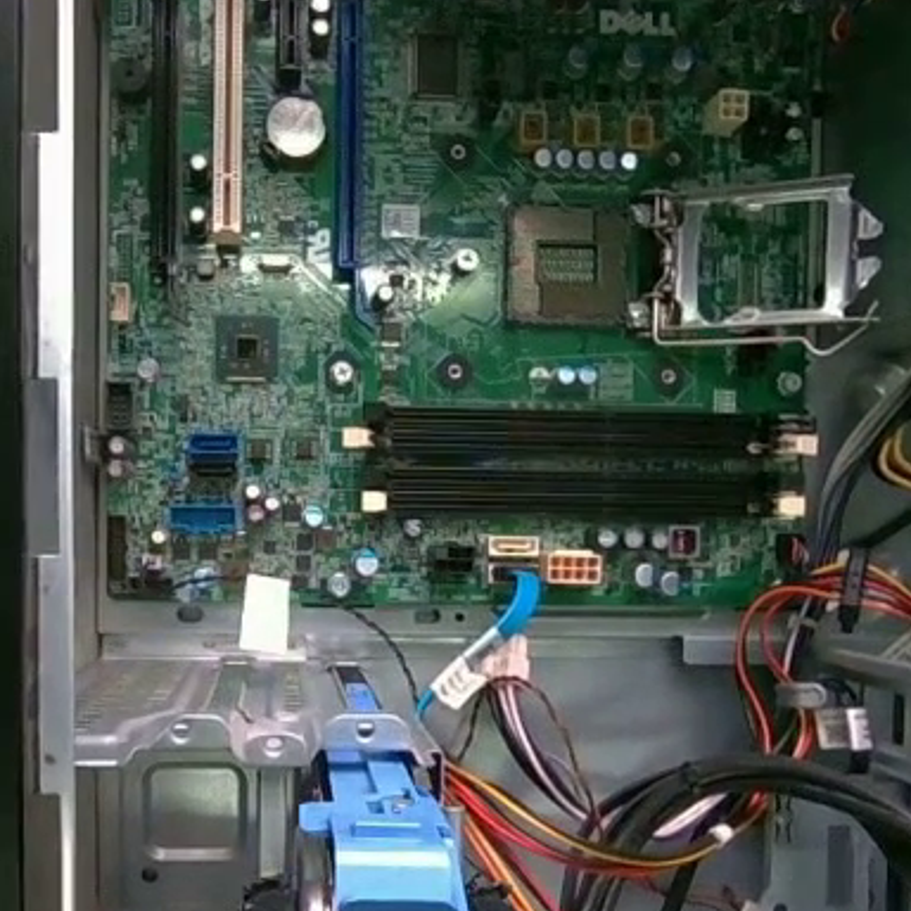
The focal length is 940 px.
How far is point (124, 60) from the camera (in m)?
0.309
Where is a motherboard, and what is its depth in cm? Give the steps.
Position in the image: (395, 385)
Opposite edges: (107, 298), (819, 298)
Span in the image = 819 - 107 = 712 px
Real span ≈ 23.8 cm
Distance = focal length * real span / span in the image = 940 * 23.8 / 712 = 31.4 cm
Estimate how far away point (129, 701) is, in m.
0.232
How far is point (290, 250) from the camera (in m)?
0.318
